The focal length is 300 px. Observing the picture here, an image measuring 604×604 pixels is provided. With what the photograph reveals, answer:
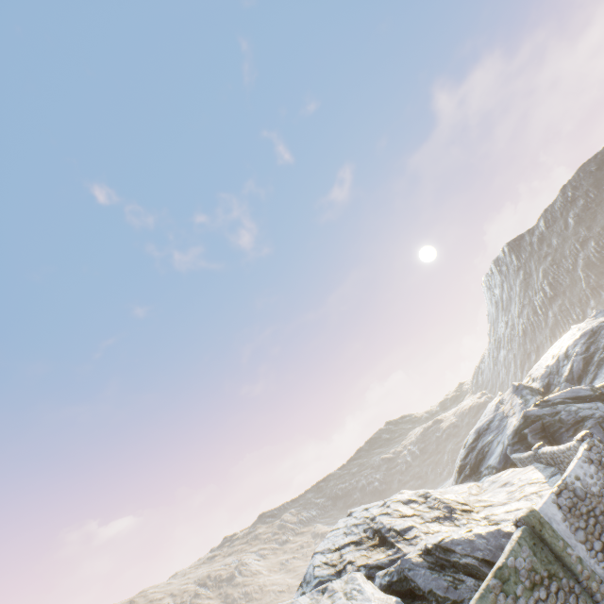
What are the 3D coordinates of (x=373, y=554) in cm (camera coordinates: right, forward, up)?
(361, 1530, -1279)

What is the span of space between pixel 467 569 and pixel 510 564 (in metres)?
2.63

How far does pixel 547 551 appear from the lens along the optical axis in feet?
30.2

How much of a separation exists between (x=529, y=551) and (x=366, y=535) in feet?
35.3

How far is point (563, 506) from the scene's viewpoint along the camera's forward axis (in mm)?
10367

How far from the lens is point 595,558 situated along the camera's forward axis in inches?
368

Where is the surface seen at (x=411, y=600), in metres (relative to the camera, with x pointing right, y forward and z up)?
(3.94, 10.92, -10.80)

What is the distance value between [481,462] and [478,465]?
603 millimetres

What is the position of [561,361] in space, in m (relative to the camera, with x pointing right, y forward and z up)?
(26.39, 30.77, -6.11)

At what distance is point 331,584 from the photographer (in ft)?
39.0

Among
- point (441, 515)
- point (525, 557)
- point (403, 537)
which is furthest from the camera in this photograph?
point (441, 515)

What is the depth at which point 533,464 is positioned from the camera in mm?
19109

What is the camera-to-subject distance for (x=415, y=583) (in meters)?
10.9

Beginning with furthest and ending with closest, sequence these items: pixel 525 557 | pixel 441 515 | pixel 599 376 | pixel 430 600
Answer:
pixel 599 376
pixel 441 515
pixel 430 600
pixel 525 557

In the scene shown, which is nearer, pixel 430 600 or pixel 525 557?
pixel 525 557

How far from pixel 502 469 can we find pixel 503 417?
5696 mm

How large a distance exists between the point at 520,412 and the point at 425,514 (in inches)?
573

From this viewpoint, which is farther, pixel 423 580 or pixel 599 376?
pixel 599 376

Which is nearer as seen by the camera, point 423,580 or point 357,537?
point 423,580

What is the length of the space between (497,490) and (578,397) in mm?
9425

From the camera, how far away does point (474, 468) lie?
29.1 metres

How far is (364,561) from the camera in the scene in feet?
48.6

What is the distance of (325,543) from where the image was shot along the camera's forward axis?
19000mm
